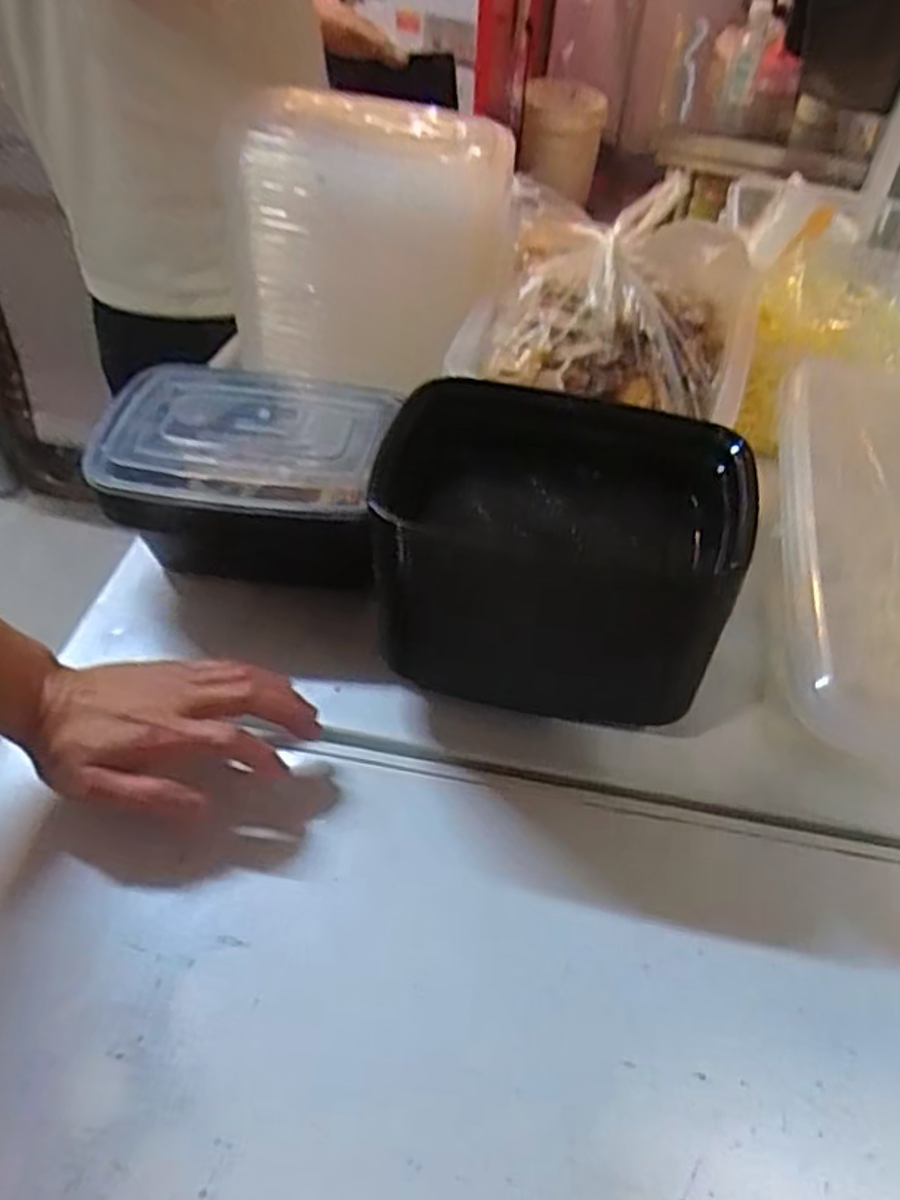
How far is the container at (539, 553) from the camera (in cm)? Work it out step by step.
Edges: (370, 528), (759, 528)
Physical size ≈ 25.1 cm
Size in the image = 759 − 370 = 389 px
Focal length ≈ 830 px
Distance from the camera = focal length × physical size / size in the image = 830 × 25.1 / 389 = 53.6 cm
